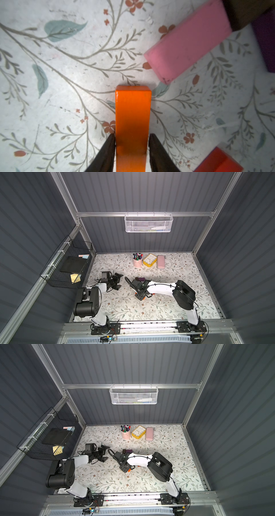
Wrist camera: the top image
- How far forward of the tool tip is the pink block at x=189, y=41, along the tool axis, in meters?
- 0.013 m.
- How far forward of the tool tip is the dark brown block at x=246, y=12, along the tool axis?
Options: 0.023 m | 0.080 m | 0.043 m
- 0.023 m
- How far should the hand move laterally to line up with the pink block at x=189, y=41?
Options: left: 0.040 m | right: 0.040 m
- right: 0.040 m
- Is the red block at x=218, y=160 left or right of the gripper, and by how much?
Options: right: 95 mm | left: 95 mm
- right: 95 mm
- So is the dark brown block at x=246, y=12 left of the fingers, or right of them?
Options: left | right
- right
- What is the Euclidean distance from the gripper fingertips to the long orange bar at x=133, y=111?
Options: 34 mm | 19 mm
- 34 mm
